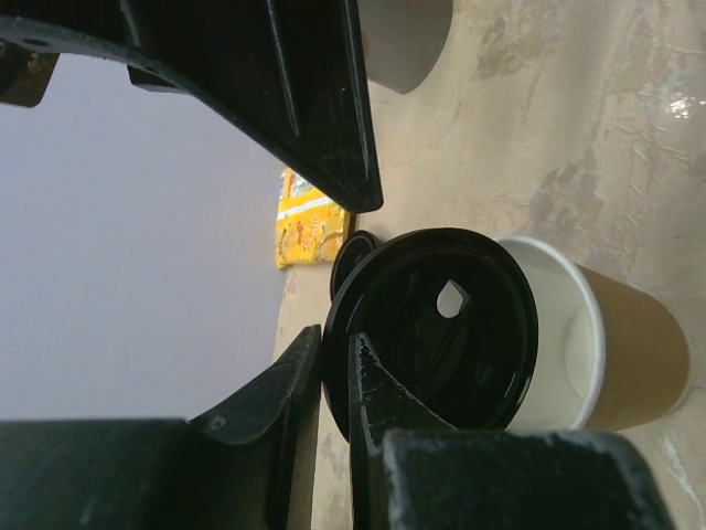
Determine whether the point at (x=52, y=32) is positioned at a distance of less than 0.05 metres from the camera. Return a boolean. False
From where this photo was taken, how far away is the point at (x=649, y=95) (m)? 0.223
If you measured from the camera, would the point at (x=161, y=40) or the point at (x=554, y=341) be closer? point at (x=161, y=40)
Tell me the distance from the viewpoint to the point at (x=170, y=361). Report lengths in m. 0.636
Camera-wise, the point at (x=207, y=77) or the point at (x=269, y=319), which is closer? point at (x=207, y=77)
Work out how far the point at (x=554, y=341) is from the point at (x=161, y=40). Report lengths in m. 0.238
